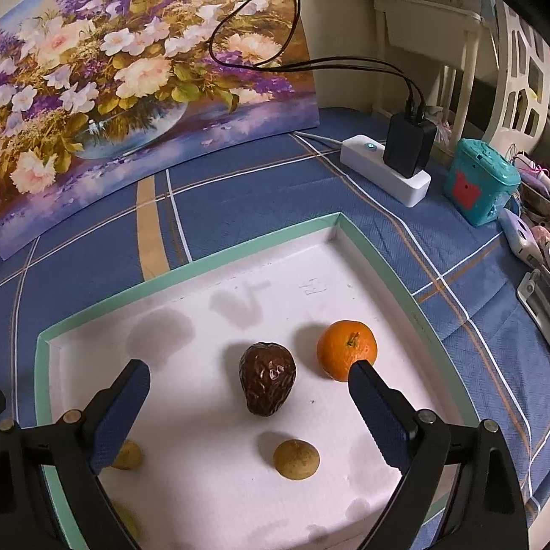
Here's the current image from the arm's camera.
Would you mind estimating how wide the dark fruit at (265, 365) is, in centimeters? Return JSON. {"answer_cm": 3.2}
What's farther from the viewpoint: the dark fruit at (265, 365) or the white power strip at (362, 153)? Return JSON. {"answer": "white power strip"}
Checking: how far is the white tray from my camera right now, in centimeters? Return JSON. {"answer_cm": 13.3}
